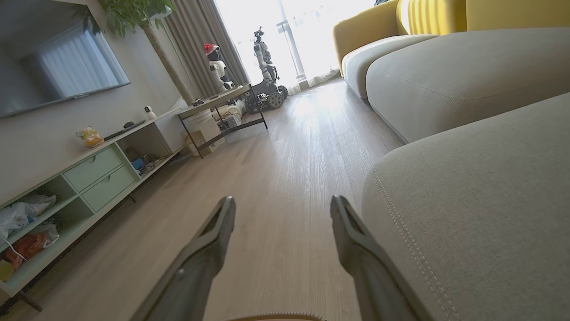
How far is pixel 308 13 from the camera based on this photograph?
11.868ft

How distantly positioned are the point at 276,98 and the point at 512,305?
339.4 centimetres

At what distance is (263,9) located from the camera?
12.048 ft

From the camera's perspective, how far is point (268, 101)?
345.8 cm

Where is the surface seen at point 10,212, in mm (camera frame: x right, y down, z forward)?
(-1483, 283, 1203)

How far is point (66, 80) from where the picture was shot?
74.59 inches

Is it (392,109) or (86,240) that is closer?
(392,109)

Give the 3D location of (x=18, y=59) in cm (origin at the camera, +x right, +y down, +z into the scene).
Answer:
(-193.3, -73.7, 162.2)

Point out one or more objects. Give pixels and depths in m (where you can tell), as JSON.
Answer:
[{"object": "low cabinet", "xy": [68, 184], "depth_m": 1.382}, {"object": "small table", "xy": [222, 98]}]

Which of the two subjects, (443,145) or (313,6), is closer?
(443,145)

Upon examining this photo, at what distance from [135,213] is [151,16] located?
2648 mm

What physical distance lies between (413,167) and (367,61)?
1.500 metres

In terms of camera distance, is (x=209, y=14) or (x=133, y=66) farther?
(x=209, y=14)

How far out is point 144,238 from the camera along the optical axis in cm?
134.8

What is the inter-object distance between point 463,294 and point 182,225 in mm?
1338

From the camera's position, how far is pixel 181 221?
54.10 inches

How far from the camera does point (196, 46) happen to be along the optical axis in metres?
3.747

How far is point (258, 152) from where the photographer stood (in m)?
1.956
